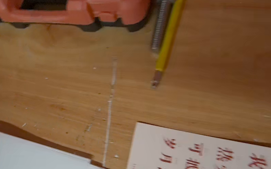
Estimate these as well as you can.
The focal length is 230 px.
- the yellow hex key seen at (175, 11) → pixel (15, 72) length (cm): 23.5
- depth at the yellow hex key seen at (175, 11) (cm): 30.5
- pixel (248, 68) camera range (cm): 27.6
- pixel (111, 47) distance from lens (cm): 31.2
